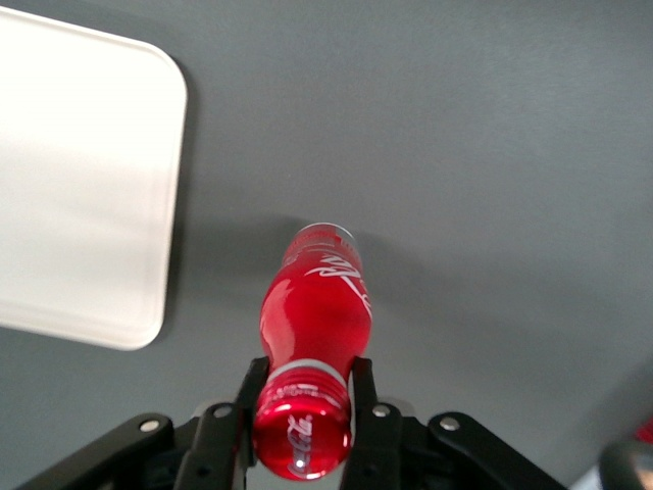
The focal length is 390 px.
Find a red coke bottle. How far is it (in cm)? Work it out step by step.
Pixel: (316, 313)
Opposite edges: (263, 348), (361, 354)
Size in pixels = √((361 - 263)² + (354 - 348)²) = 98 px
True size ≈ 3.9 cm
Depth = focal length × true size / size in pixels = 390 × 3.9 / 98 = 15.5 cm
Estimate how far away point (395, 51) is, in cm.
30.2
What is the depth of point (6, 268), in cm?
35.0
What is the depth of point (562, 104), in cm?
31.4
